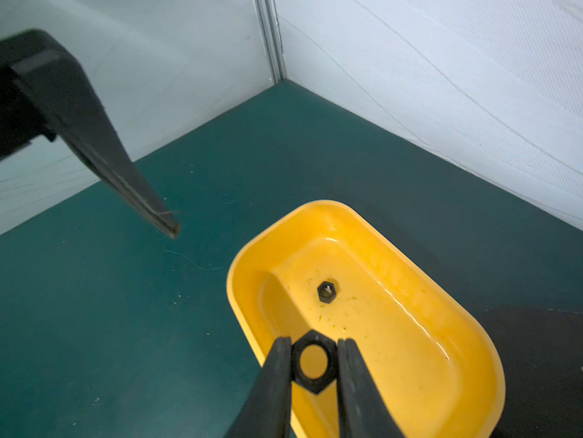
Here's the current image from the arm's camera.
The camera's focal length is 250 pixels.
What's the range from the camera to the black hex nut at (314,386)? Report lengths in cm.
7.8

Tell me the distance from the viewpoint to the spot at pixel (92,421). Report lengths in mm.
273

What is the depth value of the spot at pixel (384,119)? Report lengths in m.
0.467

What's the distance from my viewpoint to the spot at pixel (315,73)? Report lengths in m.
0.552

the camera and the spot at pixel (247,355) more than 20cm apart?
yes

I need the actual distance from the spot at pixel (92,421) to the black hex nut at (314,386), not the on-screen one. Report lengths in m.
0.323

